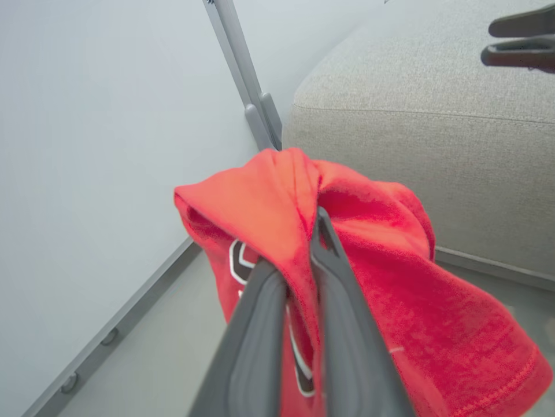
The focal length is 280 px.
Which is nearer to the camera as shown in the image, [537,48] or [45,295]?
[537,48]

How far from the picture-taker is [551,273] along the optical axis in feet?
1.142

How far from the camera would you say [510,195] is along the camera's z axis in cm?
31.2

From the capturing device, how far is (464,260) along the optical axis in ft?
1.432

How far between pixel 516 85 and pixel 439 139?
0.331 ft

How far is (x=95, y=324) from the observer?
547 mm

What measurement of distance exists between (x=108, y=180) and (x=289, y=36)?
24.22 inches

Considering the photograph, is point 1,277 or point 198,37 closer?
point 1,277

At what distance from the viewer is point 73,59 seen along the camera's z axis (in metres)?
0.419

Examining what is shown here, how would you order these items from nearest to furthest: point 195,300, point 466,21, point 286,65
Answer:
point 466,21 → point 195,300 → point 286,65

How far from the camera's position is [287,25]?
0.757m

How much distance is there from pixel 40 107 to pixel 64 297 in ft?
1.022

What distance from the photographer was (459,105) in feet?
1.040

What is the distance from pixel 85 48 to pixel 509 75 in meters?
0.589

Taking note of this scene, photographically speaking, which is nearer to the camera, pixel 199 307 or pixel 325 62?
pixel 325 62

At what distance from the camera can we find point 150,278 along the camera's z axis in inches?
24.40

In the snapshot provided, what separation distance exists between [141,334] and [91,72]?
20.32 inches

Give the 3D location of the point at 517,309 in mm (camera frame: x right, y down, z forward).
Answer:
(399, 169, 437)

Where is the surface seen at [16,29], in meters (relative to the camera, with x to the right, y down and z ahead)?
(-0.346, -0.236, 0.358)

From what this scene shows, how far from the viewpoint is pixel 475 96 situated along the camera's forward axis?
311mm

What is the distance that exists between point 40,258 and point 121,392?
296 mm

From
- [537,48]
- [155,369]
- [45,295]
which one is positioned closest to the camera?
[537,48]

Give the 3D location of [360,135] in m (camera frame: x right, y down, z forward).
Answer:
(0.118, -0.104, 0.388)
